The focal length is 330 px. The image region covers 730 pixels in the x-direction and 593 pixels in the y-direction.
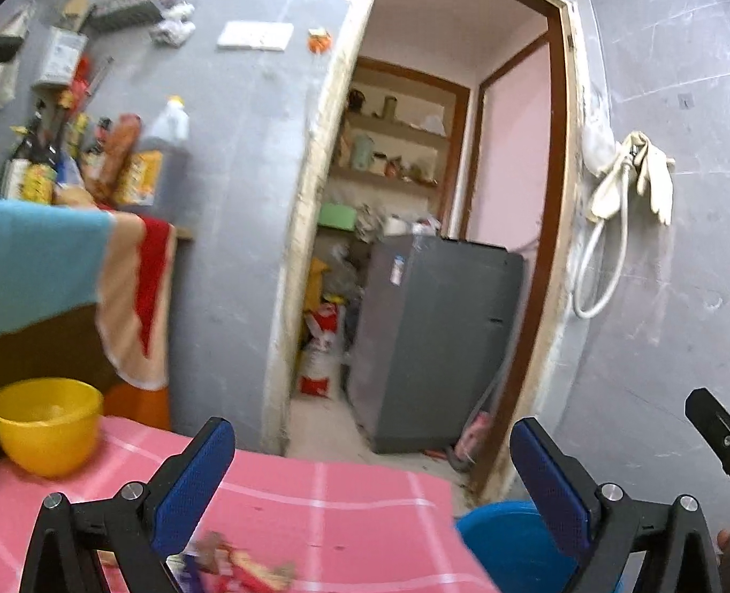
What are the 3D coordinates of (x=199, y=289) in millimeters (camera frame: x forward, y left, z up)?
(648, 358, 22)

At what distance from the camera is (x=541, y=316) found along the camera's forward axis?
86.3cm

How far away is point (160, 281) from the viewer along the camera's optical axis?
18.90 inches

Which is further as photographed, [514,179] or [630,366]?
[514,179]

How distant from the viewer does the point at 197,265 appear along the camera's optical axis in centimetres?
64.1

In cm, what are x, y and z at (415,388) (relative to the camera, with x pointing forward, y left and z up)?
(117.7, -18.8, -34.1)

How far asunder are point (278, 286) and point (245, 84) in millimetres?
482

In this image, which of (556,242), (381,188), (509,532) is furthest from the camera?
(381,188)

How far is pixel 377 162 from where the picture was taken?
6.466ft

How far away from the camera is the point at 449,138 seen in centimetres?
194.0

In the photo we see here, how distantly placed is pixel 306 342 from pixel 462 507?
109.9 cm

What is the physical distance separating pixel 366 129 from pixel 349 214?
654 mm

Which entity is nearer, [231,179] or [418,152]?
[231,179]

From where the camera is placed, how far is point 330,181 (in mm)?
1950

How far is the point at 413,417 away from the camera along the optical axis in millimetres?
1195

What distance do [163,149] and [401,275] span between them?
876mm

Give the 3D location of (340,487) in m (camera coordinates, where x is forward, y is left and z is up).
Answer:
(0.310, 0.027, -0.204)

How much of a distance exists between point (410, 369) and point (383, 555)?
0.957m

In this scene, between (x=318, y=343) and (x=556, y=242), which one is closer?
(x=556, y=242)

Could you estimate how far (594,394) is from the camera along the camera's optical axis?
2.403 feet

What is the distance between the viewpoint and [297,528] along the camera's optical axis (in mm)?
238

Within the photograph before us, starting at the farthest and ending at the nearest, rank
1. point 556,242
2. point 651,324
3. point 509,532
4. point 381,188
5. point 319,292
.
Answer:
point 381,188, point 319,292, point 556,242, point 651,324, point 509,532

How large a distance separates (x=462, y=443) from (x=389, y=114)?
1.918 metres
